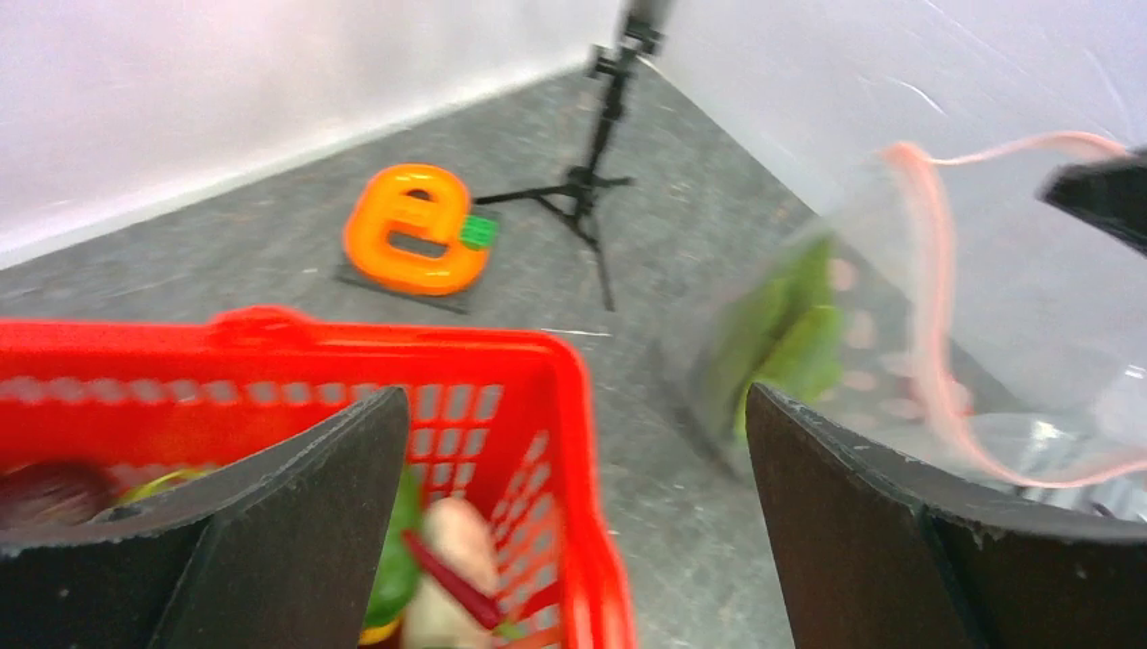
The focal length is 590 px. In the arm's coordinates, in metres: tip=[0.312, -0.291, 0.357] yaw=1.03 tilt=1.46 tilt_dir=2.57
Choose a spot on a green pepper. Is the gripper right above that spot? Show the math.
Green pepper: pixel (399, 573)
Going straight down, the gripper lands at: (498, 576)
Error right in the image ~ -0.054 m
Error up in the image ~ -0.007 m
Image right, in the arm's axes = (cos(yaw), sin(yaw)) = (cos(1.03), sin(1.03)) = (0.515, 0.857)
Image up, in the arm's axes = (-sin(yaw), cos(yaw)) = (-0.857, 0.515)
Move = error right * image right + error up * image up = -0.054 * (0.515, 0.857) + (-0.007) * (-0.857, 0.515) = (-0.022, -0.050) m
Target = tip + move = (0.312, -0.291) + (-0.022, -0.050) = (0.290, -0.341) m
Distance to move = sqrt((-0.022)**2 + (-0.050)**2) = 0.055 m
Lined up (within 0.02 m)? 0.055 >= 0.02, so no
